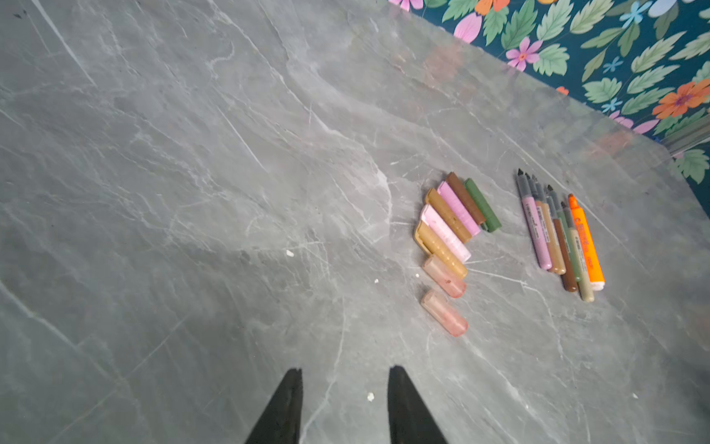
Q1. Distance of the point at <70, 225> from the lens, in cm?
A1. Around 15.6 cm.

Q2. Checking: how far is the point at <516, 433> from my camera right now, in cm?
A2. The point at <516, 433> sits about 21.4 cm away.

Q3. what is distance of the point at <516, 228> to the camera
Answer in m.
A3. Close to 0.317 m.

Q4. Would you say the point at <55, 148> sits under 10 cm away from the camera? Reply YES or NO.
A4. NO

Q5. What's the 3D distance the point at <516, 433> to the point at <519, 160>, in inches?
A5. They're about 11.8 in apart.

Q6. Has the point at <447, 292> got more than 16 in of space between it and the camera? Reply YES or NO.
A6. NO

